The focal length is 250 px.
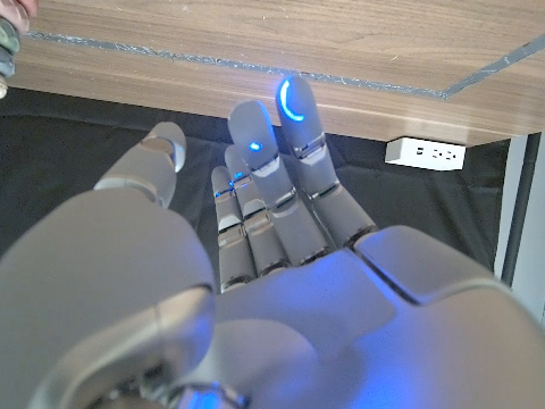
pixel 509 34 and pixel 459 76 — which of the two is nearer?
pixel 509 34

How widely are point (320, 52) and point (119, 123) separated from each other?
49.3 centimetres

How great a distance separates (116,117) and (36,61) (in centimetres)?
17.0

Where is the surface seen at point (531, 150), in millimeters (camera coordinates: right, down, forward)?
(510, -97, 509)

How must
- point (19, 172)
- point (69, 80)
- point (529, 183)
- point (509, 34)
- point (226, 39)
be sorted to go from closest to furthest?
1. point (509, 34)
2. point (226, 39)
3. point (69, 80)
4. point (529, 183)
5. point (19, 172)

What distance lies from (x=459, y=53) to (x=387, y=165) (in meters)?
0.373

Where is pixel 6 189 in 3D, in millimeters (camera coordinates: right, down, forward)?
(-599, -31, 564)

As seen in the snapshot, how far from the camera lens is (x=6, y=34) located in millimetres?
188

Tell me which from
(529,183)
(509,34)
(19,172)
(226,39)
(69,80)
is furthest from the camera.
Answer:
(19,172)

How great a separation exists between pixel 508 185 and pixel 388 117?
0.327 meters

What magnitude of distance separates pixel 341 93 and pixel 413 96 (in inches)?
3.72

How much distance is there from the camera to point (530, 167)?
511 mm

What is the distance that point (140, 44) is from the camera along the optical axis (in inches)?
12.17

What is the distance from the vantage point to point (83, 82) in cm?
46.8

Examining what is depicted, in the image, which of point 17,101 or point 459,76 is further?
point 17,101

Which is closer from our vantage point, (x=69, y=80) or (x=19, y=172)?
(x=69, y=80)

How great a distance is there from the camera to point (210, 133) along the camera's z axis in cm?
57.6

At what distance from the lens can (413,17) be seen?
8.27 inches

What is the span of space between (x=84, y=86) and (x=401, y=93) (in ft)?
1.844

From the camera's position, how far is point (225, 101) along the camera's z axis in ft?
1.531

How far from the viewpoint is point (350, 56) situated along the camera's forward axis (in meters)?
0.276

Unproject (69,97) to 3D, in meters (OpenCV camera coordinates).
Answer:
(-0.451, -0.219, 0.564)

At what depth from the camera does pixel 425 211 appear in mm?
603
